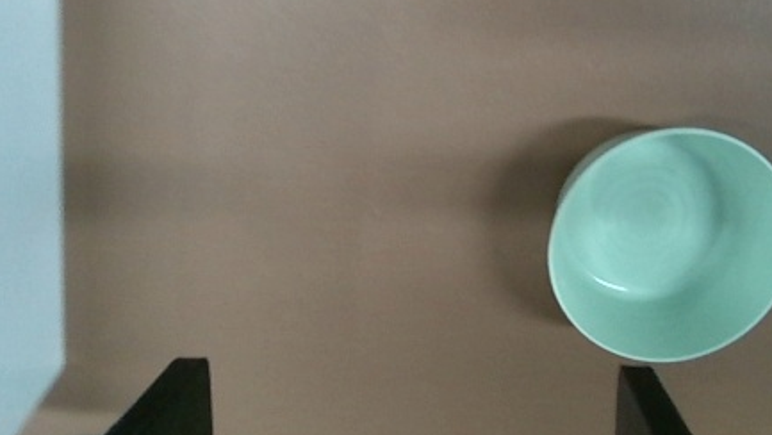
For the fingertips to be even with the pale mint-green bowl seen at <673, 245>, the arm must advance 21 centimetres.
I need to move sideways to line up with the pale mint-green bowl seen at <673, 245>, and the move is 13 centimetres to the right.
